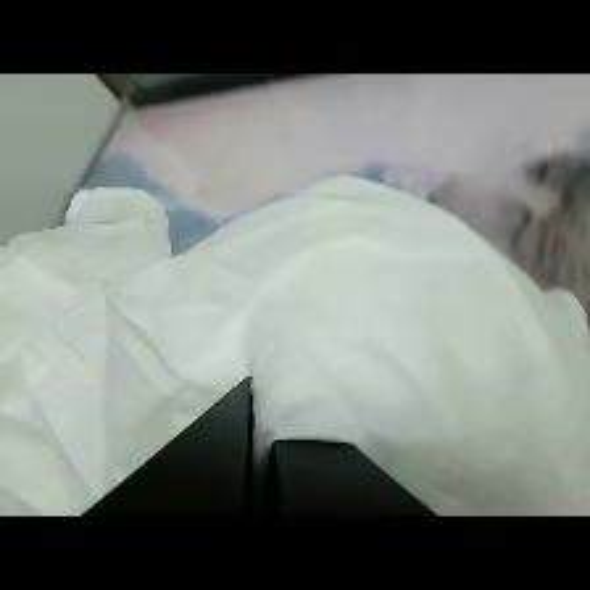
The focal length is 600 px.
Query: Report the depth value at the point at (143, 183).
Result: From the viewpoint of this photo, the point at (143, 183) is 113.5 cm away.
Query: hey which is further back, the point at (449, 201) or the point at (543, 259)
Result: In this photo, of the point at (449, 201) and the point at (543, 259), the more distant one is the point at (449, 201).
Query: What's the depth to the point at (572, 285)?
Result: The point at (572, 285) sits 59.8 cm from the camera.
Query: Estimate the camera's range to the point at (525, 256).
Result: Seen from the camera, the point at (525, 256) lies at a depth of 64.6 cm.
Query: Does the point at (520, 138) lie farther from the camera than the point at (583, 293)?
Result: yes
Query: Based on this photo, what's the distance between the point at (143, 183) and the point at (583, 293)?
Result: Straight-line distance, the point at (143, 183) to the point at (583, 293): 79.7 cm.
